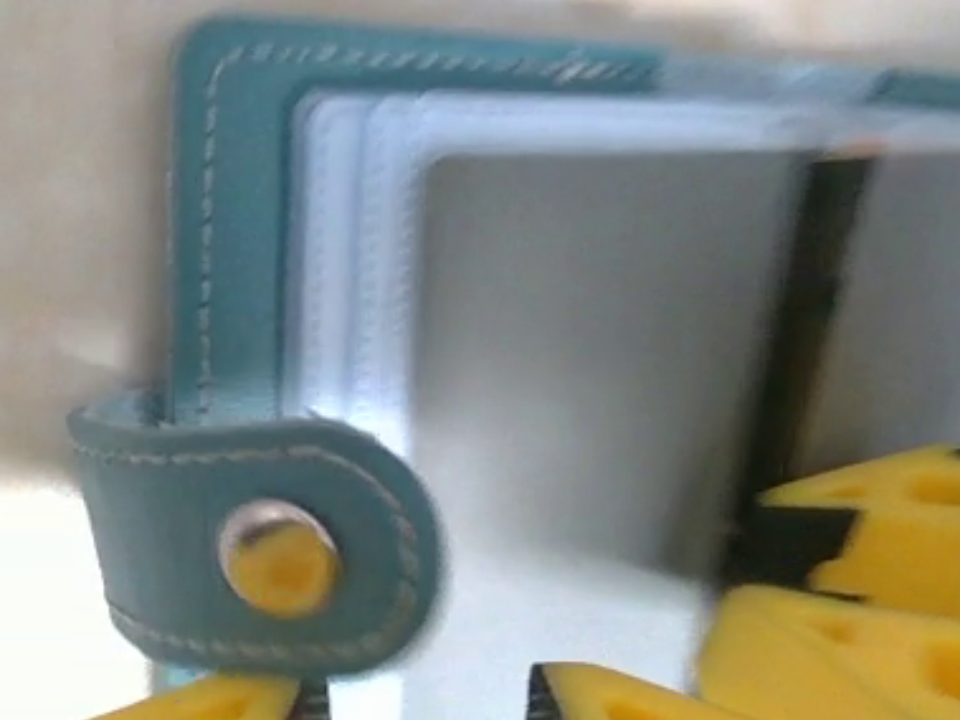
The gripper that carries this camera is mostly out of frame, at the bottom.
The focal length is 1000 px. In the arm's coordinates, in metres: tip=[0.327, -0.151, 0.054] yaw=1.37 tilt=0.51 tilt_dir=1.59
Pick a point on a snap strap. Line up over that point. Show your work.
Snap strap: pixel (264, 551)
Spot straight below the gripper: (284, 527)
Offset right in the picture ≈ -0.014 m
Offset up in the picture ≈ 0.021 m (measured parallel to the ground, though from here the point appears below the landing spot)
Picture right, in the arm's axes = (cos(yaw), sin(yaw)) = (cos(1.37), sin(1.37)) = (0.199, 0.980)
Picture up, in the arm's axes = (-sin(yaw), cos(yaw)) = (-0.980, 0.199)
Move = offset right * picture right + offset up * picture up = -0.014 * (0.199, 0.980) + 0.021 * (-0.980, 0.199) = (-0.023, -0.010) m
New position = tip + move = (0.327, -0.151) + (-0.023, -0.010) = (0.304, -0.161) m
Length of the move = sqrt((-0.023)^2 + (-0.010)^2) = 0.025 m
Already lined up (within 0.02 m)? 0.025 >= 0.02, so no
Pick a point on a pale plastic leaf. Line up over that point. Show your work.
Pale plastic leaf: pixel (604, 386)
Spot straight below the gripper: (284, 527)
Offset right in the picture ≈ 0.047 m
Offset up in the picture ≈ 0.012 m
Picture right, in the arm's axes = (cos(yaw), sin(yaw)) = (cos(1.37), sin(1.37)) = (0.199, 0.980)
Picture up, in the arm's axes = (-sin(yaw), cos(yaw)) = (-0.980, 0.199)
Move = offset right * picture right + offset up * picture up = 0.047 * (0.199, 0.980) + 0.012 * (-0.980, 0.199) = (-0.002, 0.048) m
New position = tip + move = (0.327, -0.151) + (-0.002, 0.048) = (0.325, -0.103) m
Length of the move = sqrt((-0.002)^2 + 0.048^2) = 0.048 m
Already lined up (within 0.02 m)? 0.048 >= 0.02, so no
